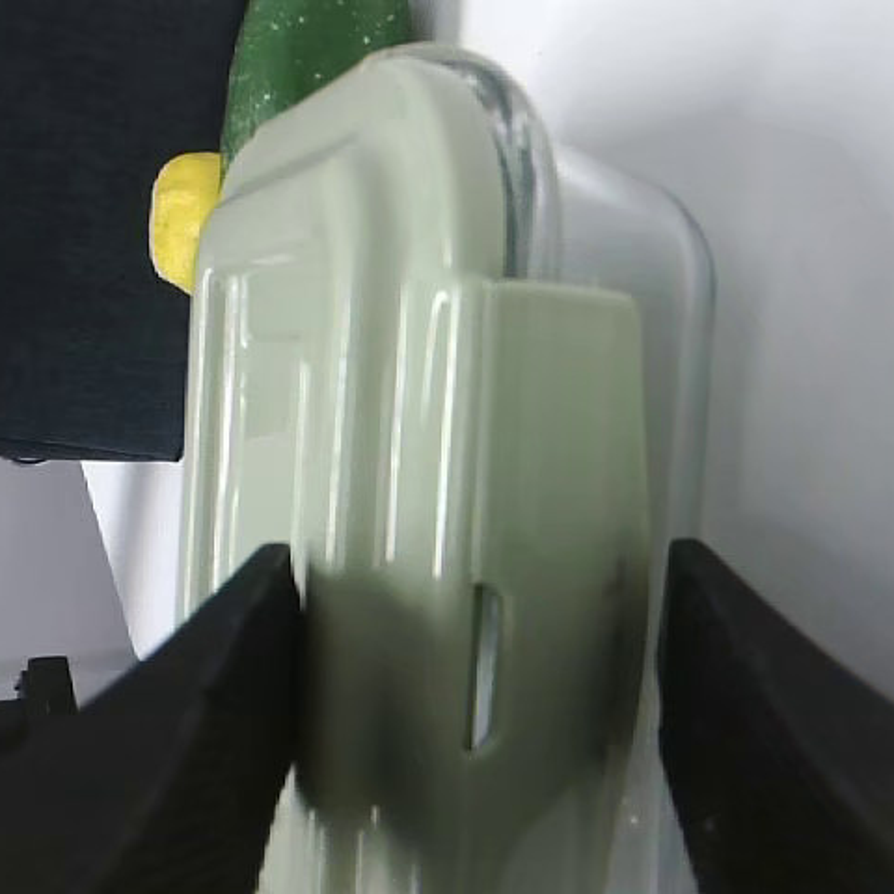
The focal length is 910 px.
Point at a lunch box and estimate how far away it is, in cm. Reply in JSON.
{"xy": [388, 412], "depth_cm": 10.6}
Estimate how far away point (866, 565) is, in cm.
11.7
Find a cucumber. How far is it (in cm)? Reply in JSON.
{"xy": [306, 45], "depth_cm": 21.2}
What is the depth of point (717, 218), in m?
0.140
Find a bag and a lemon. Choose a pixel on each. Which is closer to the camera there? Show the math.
Bag: at (34, 224), depth ≈ 33.7 cm
Lemon: at (179, 213), depth ≈ 27.5 cm
Comparison: 27.5 < 33.7
Answer: lemon
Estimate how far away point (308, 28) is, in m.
0.212
